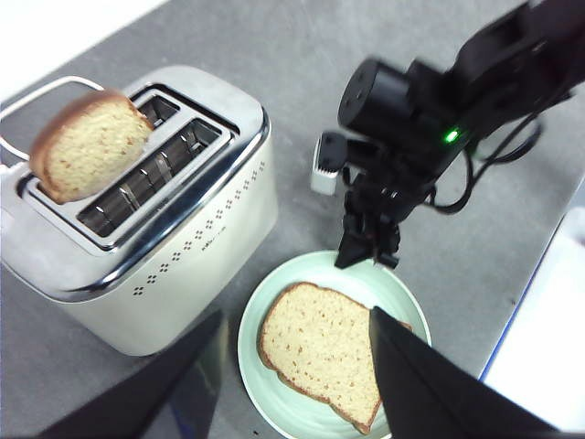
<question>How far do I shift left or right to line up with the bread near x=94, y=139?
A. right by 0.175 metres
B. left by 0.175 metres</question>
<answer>B. left by 0.175 metres</answer>
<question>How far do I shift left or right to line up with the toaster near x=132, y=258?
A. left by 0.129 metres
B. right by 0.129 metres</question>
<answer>A. left by 0.129 metres</answer>
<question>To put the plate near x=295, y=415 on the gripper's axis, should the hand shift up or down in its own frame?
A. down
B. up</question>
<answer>A. down</answer>
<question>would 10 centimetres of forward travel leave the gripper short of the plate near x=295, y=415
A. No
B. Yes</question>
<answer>B. Yes</answer>
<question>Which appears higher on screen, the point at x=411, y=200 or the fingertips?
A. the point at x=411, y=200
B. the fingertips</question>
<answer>A. the point at x=411, y=200</answer>
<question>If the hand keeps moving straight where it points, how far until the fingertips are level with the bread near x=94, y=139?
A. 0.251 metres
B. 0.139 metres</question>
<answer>A. 0.251 metres</answer>
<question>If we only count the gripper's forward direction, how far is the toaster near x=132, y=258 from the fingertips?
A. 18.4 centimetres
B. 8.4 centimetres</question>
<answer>A. 18.4 centimetres</answer>
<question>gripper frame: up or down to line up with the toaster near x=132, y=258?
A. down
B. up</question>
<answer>A. down</answer>
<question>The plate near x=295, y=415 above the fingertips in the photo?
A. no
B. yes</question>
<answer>A. no</answer>
